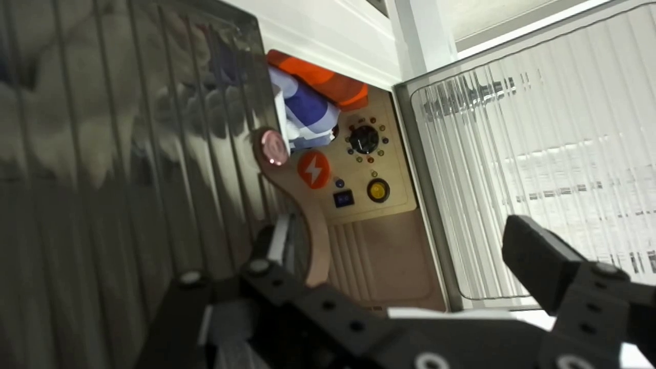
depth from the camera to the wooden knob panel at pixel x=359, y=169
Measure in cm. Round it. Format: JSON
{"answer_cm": 38}
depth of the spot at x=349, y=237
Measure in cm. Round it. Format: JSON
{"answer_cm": 40}
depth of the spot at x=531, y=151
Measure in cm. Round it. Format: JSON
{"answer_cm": 31}
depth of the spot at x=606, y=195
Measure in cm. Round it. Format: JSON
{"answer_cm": 29}
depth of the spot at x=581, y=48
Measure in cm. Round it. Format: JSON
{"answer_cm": 29}
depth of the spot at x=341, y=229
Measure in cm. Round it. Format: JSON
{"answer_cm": 40}
